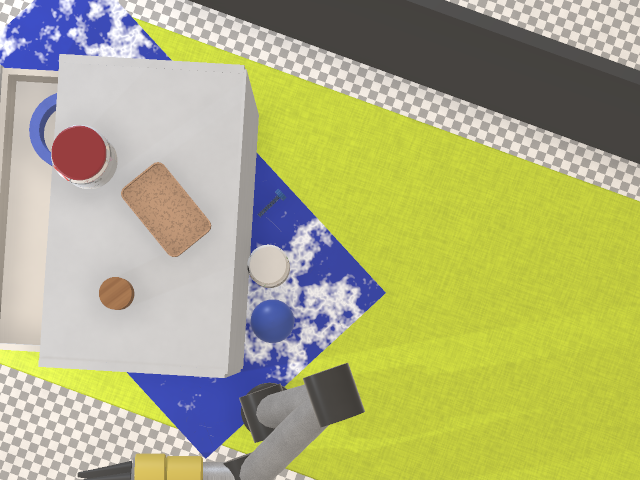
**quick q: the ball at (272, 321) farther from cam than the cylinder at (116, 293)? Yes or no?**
yes

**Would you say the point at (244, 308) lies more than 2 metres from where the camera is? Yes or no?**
yes

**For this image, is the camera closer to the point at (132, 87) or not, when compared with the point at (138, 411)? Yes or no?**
yes

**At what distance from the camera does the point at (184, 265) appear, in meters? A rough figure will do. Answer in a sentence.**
Measured from the camera, the point at (184, 265) is 2.6 metres away.

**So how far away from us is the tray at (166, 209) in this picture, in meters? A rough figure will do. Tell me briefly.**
The depth of the tray at (166, 209) is 2.6 metres.

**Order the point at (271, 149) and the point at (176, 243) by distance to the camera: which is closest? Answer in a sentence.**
When the point at (271, 149) and the point at (176, 243) are compared by distance to the camera, the closer is the point at (176, 243).

